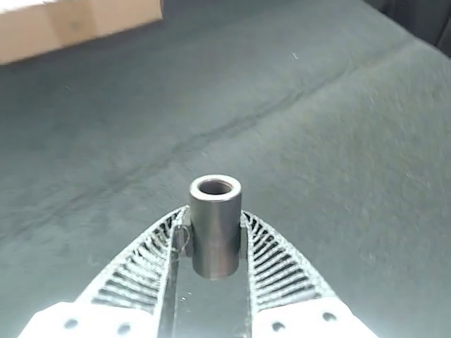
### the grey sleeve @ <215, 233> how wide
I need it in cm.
1.8 cm

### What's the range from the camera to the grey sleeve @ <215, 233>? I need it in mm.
116 mm

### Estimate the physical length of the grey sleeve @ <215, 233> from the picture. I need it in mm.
41 mm

